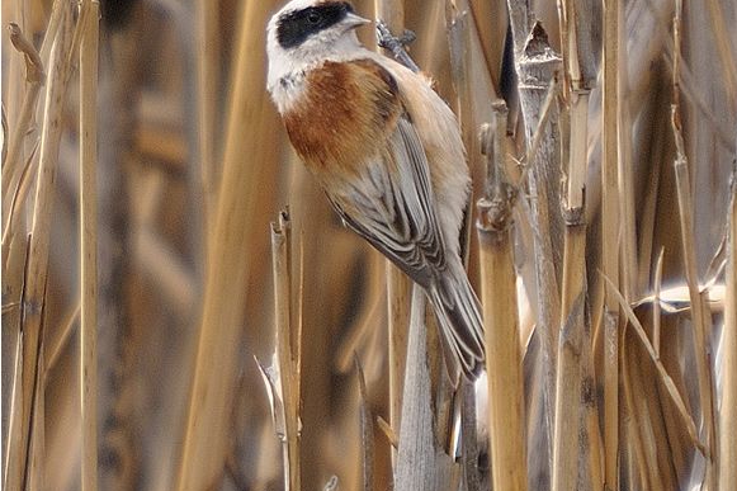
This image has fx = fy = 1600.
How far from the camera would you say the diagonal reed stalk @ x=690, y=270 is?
~0.393 meters
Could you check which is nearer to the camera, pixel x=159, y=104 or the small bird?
the small bird
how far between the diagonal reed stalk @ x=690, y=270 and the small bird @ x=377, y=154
~0.103 meters
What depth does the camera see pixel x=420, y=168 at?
~0.438 meters
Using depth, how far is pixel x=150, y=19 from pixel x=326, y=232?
~0.106 meters
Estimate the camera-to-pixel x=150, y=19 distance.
~0.566 meters
